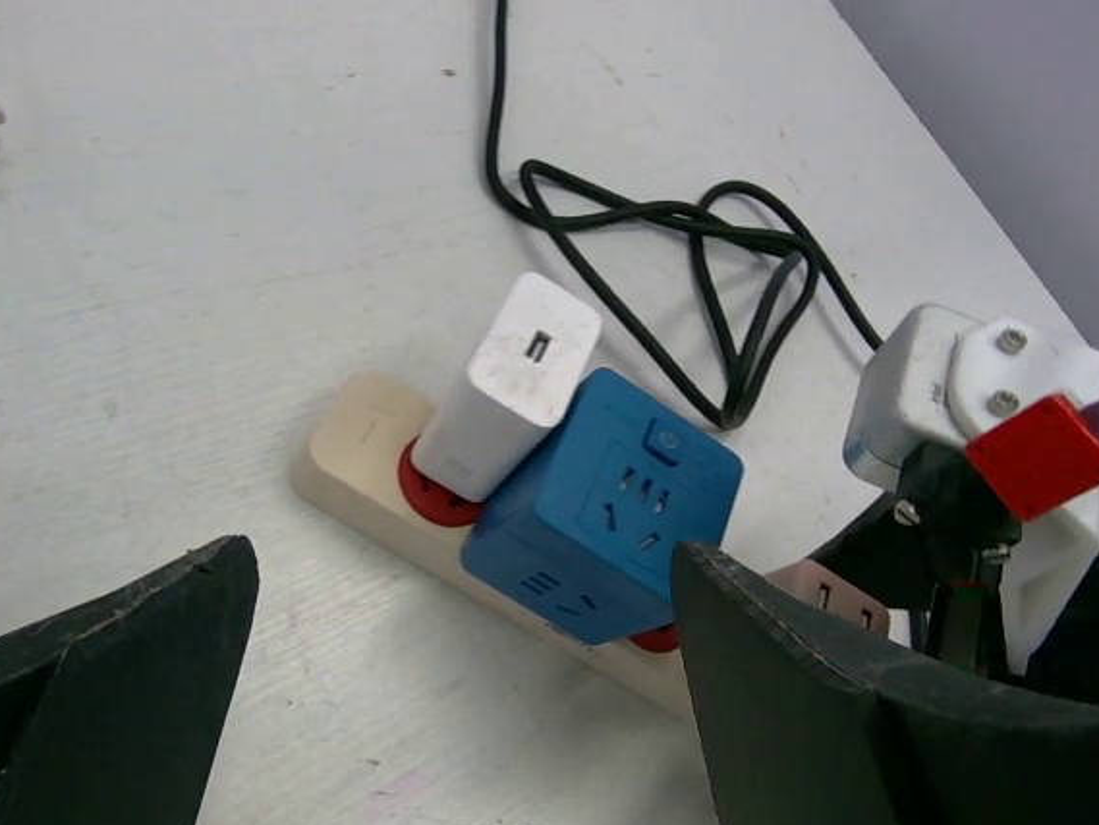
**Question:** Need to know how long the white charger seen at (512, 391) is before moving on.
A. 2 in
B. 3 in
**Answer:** B

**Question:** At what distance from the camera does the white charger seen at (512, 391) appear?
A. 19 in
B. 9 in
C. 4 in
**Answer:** B

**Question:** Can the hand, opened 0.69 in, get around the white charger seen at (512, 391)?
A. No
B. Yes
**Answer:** A

